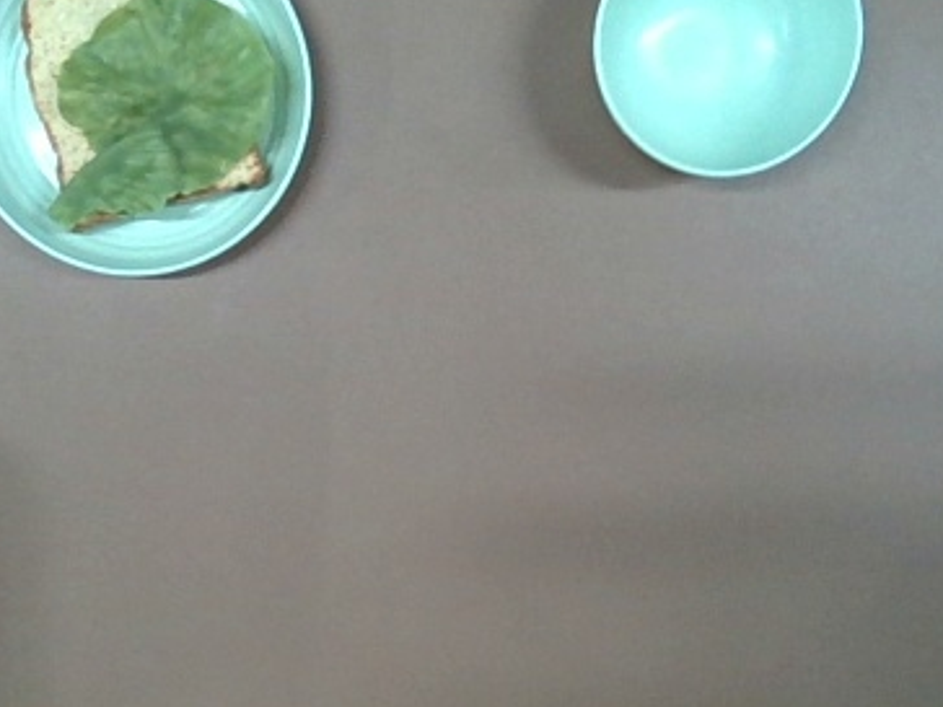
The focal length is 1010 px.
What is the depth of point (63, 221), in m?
0.548
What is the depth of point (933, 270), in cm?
57.4
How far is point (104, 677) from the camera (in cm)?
63.3
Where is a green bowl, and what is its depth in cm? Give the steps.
Location: (729, 27)
Opposite edges: (594, 37), (861, 37)
Apparent span = 861 − 594 = 267 px
Actual span ≈ 13.3 cm
Distance = focal length × actual span ÷ apparent span = 1010 × 13.3 ÷ 267 = 50.3 cm
